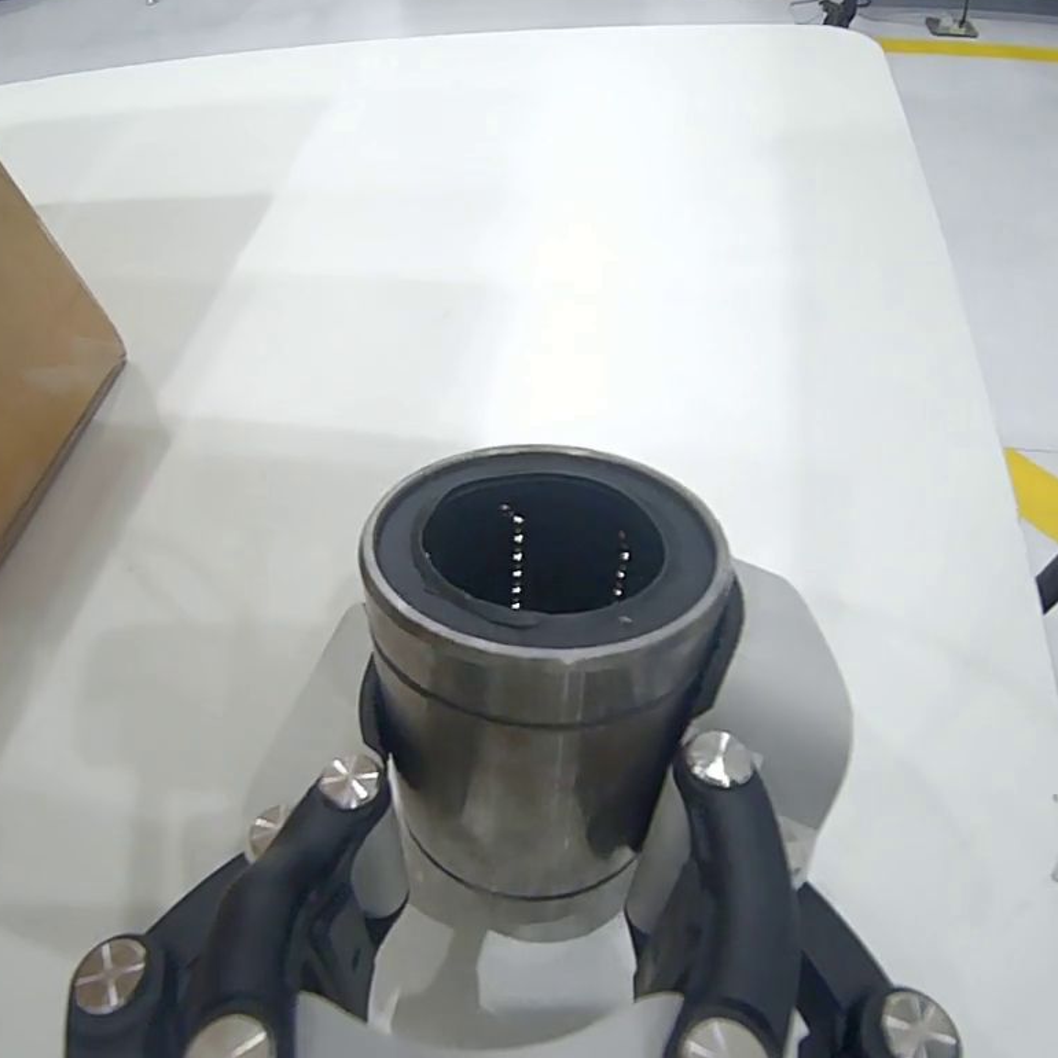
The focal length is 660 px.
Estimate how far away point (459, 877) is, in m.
0.102
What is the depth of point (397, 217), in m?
0.258
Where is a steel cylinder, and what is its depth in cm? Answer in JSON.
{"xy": [536, 628], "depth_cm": 8.0}
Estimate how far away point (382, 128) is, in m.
0.290
